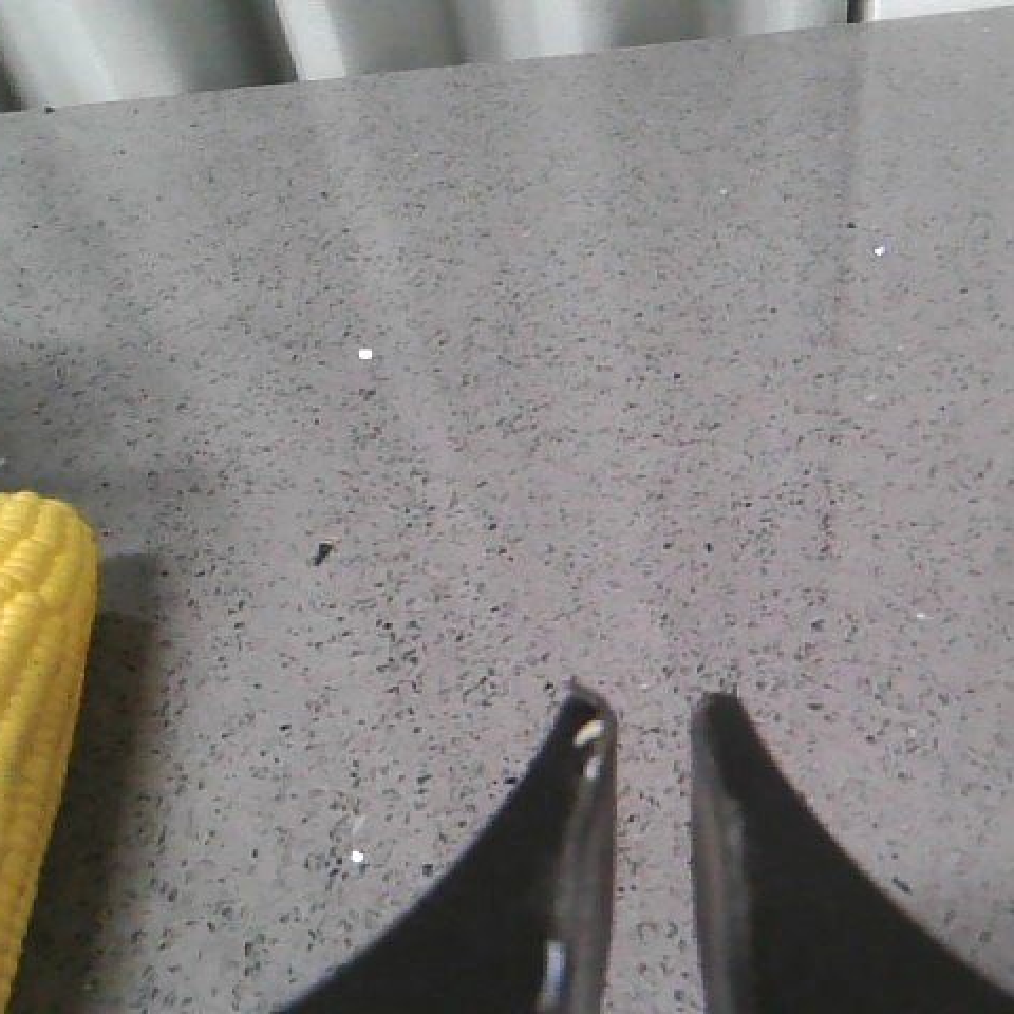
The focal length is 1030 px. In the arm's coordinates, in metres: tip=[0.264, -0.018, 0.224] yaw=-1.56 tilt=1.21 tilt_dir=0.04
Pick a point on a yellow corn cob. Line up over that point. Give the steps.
Yellow corn cob: pixel (34, 550)
Going straight down, the gripper lands: below the image
Offset right in the image ~ -0.153 m
Offset up in the image ~ 0.114 m
Image right, in the arm's axes = (cos(yaw), sin(yaw)) = (cos(-1.56), sin(-1.56)) = (0.011, -1.000)
Image up, in the arm's axes = (-sin(yaw), cos(yaw)) = (1.000, 0.011)
Move = offset right * image right + offset up * image up = -0.153 * (0.011, -1.000) + 0.114 * (1.000, 0.011) = (0.112, 0.154) m
Goal = tip + move = (0.264, -0.018) + (0.112, 0.154) = (0.376, 0.136) m
Distance to move = sqrt(0.112**2 + 0.154**2) = 0.190 m
Lined up before moving (within 0.02 m)? 0.190 >= 0.02, so no
